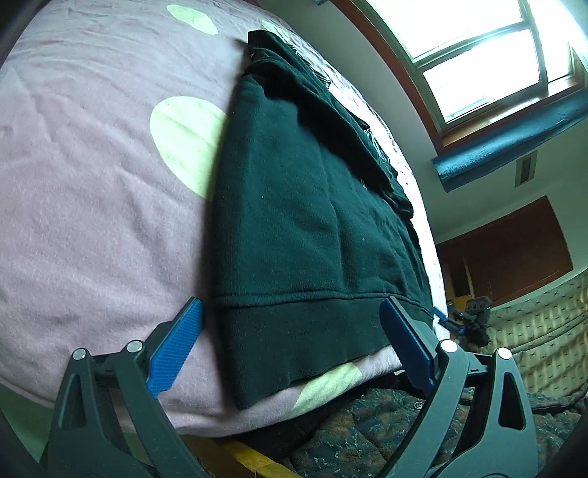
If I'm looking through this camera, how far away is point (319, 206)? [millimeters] 218 millimeters.
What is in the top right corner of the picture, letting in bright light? A window
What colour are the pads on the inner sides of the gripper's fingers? The pads are blue.
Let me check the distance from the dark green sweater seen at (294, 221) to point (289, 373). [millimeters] 113 millimeters.
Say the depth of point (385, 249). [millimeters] 285 millimeters.
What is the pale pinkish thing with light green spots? A spotted bed cover or cloth
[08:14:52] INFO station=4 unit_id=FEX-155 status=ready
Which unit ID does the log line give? FEX-155
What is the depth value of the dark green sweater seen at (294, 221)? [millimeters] 180 millimeters.
